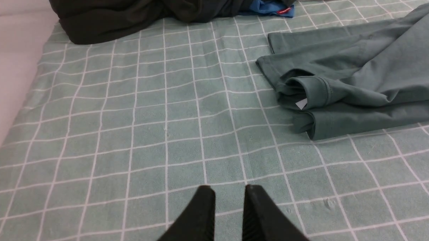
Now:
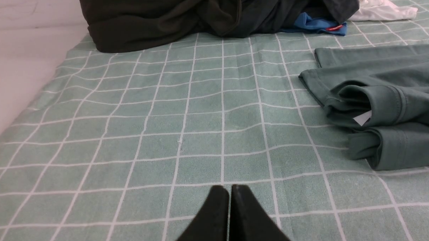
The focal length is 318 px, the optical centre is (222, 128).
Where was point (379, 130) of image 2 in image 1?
[313, 112]
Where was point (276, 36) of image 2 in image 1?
[235, 20]
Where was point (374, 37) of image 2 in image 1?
[316, 18]
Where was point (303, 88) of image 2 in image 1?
[259, 72]
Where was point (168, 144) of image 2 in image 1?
[157, 132]
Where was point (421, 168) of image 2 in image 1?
[344, 135]
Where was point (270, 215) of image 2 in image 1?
[241, 181]
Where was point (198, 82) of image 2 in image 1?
[172, 72]
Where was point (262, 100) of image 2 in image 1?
[228, 88]
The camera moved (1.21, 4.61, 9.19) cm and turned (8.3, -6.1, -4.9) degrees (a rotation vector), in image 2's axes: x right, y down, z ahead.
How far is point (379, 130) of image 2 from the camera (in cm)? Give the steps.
Match in image 1: (313, 112)
Lens distortion: small
Without the rotation = (313, 112) rotated by (-8.3, 6.1, 4.9) degrees = (351, 168)
Shift in y = 168 - 130 = 38 px
Pixels from centre = 168 - 128 = 40 px
Depth = (focal length * move down - pixels from centre * move ahead) / shift = (318 * 4.61 - 40 * 9.19) / 38 = (1465.98 - 367.6) / 38 = 1098.38 / 38 = 28.9 cm
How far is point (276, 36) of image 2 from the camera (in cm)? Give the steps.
Match in image 1: (235, 20)
Lens distortion: small
Without the rotation = (235, 20) rotated by (-8.3, 6.1, 4.9) degrees = (275, 71)
Shift in y = 71 - 36 = 35 px
Pixels from centre = 71 - 128 = -57 px
Depth = (focal length * move down - pixels from centre * move ahead) / shift = (318 * 4.61 - (-57) * 9.19) / 35 = (1465.98 - (-523.83)) / 35 = 1989.81 / 35 = 56.9 cm
